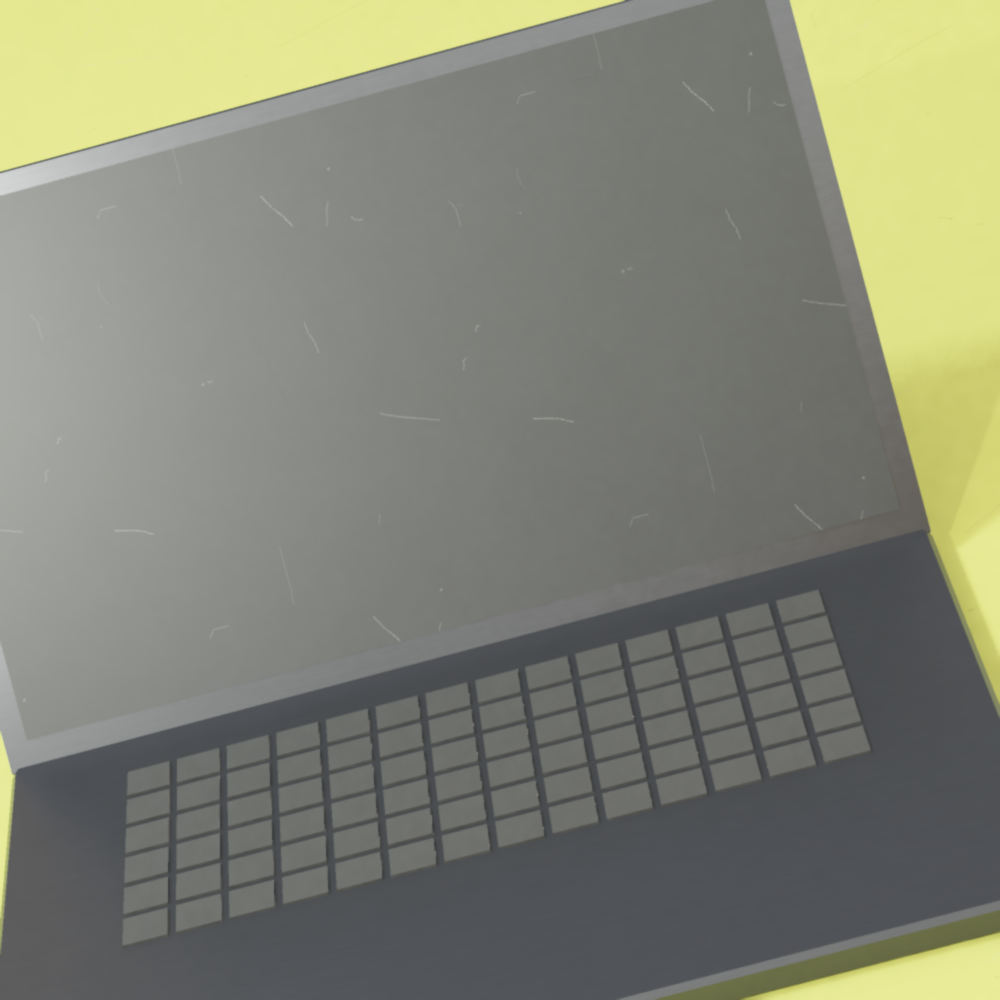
<question>If you measured straight from the laptop at [474, 545] to point [778, 764] with a ruler, what would you get? (Unit: metres) Number only.</question>
<answer>0.17</answer>
<question>i need the depth for point [400, 791]
(Unit: metres) Number only.</question>
<answer>1.22</answer>
<question>For this image, determine the depth of point [777, 661]. (Unit: metres) Number only.</question>
<answer>1.23</answer>
<question>Point [540, 999] vs the laptop at [474, 545]: is the first one nearer the camera?</question>
<answer>Yes.</answer>
<question>Could you estimate how far point [250, 768] is from the camera? (Unit: metres) Number only.</question>
<answer>1.26</answer>
<question>Give me the range from the camera to point [857, 876]. (Unit: metres) Number only.</question>
<answer>1.11</answer>
<question>camera to point [351, 836] distance pls
(Unit: metres) Number only.</question>
<answer>1.20</answer>
<question>How far does the camera sit from point [778, 764]? (Unit: metres) Number only.</question>
<answer>1.17</answer>
